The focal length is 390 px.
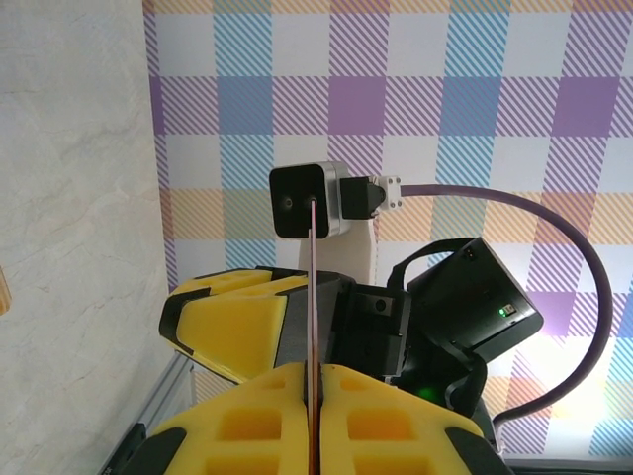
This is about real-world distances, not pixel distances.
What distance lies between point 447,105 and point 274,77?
27.6 cm

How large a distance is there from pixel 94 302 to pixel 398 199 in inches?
13.73

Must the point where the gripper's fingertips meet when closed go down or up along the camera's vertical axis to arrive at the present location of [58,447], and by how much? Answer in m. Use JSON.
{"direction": "down", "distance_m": 0.159}

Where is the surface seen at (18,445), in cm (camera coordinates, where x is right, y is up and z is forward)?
(-23.6, -16.7, 31.0)

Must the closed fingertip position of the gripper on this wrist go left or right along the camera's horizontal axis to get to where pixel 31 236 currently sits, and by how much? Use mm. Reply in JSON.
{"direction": "left", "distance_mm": 233}

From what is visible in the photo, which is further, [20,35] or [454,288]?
[20,35]

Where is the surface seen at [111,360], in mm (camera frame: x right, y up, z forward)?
(-231, -141, 446)

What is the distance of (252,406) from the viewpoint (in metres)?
0.07

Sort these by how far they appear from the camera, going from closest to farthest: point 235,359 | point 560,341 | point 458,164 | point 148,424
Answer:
point 235,359, point 148,424, point 458,164, point 560,341

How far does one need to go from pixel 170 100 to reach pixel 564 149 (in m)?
0.64

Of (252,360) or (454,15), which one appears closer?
(252,360)

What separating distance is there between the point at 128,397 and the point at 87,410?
0.09 meters

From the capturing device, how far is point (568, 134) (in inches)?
24.43

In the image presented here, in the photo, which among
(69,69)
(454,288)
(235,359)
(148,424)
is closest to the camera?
(235,359)

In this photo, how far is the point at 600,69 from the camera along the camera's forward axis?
1.952 feet

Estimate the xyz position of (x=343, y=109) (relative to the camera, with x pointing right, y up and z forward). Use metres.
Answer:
(0.052, 0.205, 0.615)

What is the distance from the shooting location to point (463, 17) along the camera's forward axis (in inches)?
22.68

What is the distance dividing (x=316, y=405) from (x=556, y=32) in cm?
71.5

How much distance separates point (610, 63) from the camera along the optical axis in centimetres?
59.3

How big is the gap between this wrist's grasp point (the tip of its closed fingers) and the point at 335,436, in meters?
0.03

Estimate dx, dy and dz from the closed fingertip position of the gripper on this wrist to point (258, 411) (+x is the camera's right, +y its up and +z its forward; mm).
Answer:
(-10, 5, -24)

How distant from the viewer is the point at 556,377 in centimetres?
75.1

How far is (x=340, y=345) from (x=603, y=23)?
0.69 meters

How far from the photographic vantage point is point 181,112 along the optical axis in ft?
2.02

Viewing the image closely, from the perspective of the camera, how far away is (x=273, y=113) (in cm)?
61.8

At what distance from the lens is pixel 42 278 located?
1.091 feet

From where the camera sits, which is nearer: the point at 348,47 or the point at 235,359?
the point at 235,359
